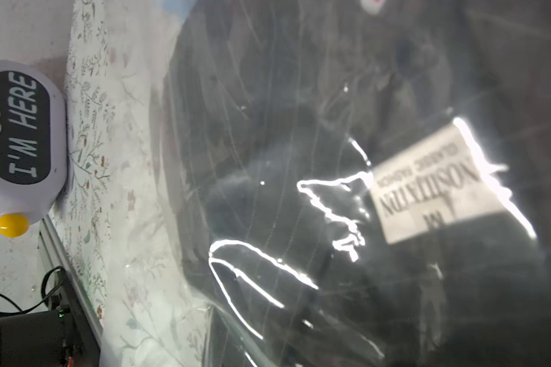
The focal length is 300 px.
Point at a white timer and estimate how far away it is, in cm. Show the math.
Location: (11, 172)
Edge pixels: (3, 234), (25, 65)
Size in the image = sqrt((25 - 3)^2 + (234 - 65)^2) = 170 px
Physical size ≈ 22.2 cm
Depth = focal length * physical size / size in the image = 300 * 22.2 / 170 = 39.2 cm
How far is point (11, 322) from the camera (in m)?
0.312
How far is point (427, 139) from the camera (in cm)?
7.3
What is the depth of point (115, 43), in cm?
31.8
